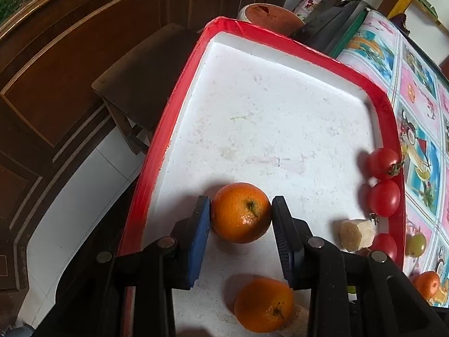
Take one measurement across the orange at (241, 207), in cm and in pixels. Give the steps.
Real span ~ 3.4 cm
Edges: (241, 182), (241, 244)
Apparent span = 244 - 182 = 62 px
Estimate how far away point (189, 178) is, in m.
0.13
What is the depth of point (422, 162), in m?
0.21
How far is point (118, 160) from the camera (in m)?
0.85
